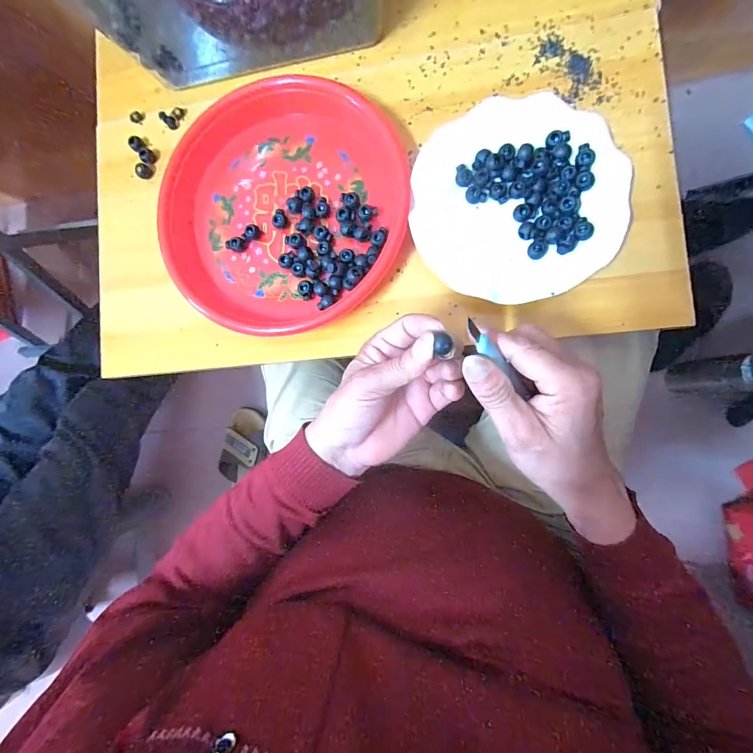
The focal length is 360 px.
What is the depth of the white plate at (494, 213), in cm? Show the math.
Edges: (411, 197), (630, 197)
Real size ~ 20.1 cm
Size in the image = 630 - 411 = 219 px
Distance = focal length * real size / size in the image = 360 * 20.1 / 219 = 33.0 cm
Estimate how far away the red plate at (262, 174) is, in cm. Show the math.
Edges: (284, 75), (284, 335)
Real size ~ 26.3 cm
Size in the image = 335 - 75 = 260 px
Distance = focal length * real size / size in the image = 360 * 26.3 / 260 = 36.4 cm
